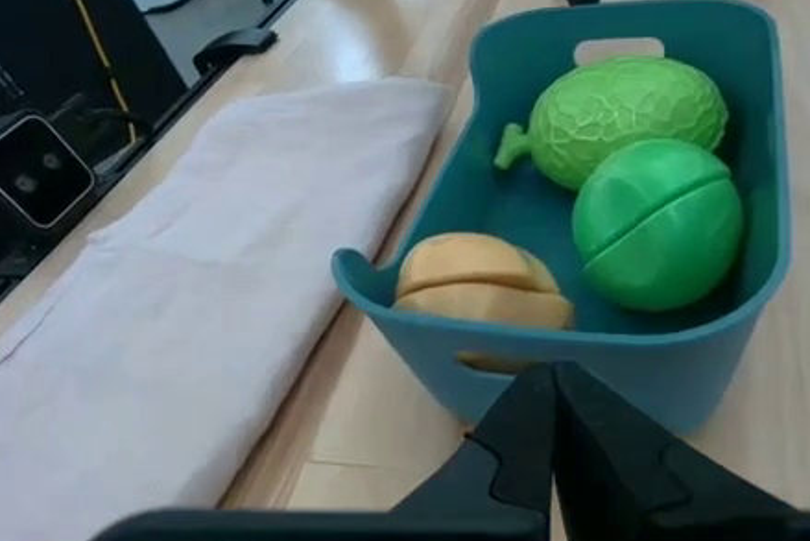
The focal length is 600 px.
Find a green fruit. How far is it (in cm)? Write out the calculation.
Position in the image: (628, 98)
Edges: (499, 151), (717, 88)
Apparent size = √((717 − 499)² + (151 − 88)²) = 227 px
Real size ≈ 8.1 cm
Depth = focal length × real size ÷ apparent size = 600 × 8.1 ÷ 227 = 21.4 cm
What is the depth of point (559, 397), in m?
0.089
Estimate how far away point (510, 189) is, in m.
0.238
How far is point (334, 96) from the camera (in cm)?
29.3
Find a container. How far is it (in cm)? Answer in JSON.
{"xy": [665, 355], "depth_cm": 11.7}
